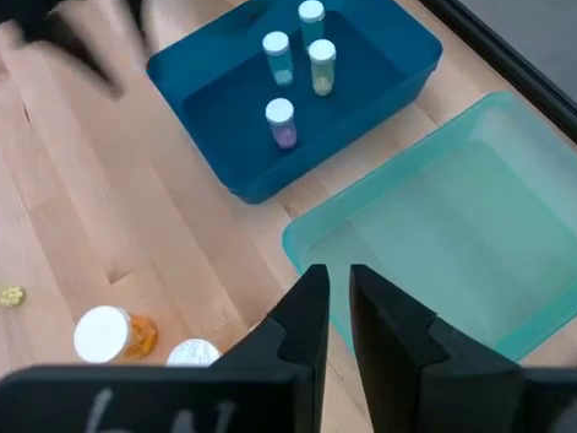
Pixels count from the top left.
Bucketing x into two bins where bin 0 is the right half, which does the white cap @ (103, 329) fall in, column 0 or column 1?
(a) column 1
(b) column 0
(a) column 1
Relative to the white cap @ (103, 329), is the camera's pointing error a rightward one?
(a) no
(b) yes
(b) yes
